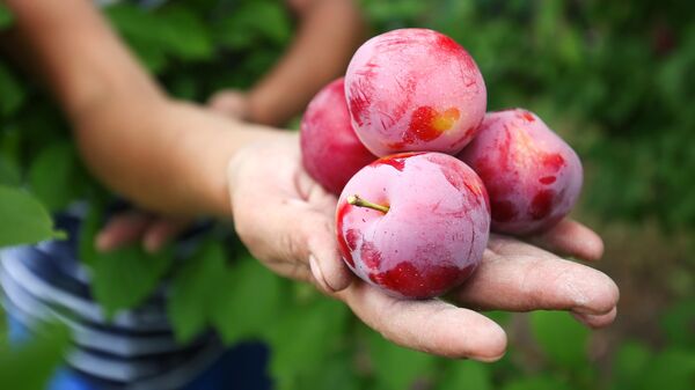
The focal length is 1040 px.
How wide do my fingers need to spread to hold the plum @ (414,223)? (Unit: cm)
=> The plum @ (414,223): about 5.9 centimetres.
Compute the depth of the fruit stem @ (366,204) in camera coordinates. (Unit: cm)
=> It's about 39.6 centimetres away.
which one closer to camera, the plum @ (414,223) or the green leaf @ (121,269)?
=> The plum, it seems.
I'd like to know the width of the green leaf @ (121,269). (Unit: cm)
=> About 5.1 centimetres.
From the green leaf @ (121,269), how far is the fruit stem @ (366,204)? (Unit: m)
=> Best guess: 0.220 metres.
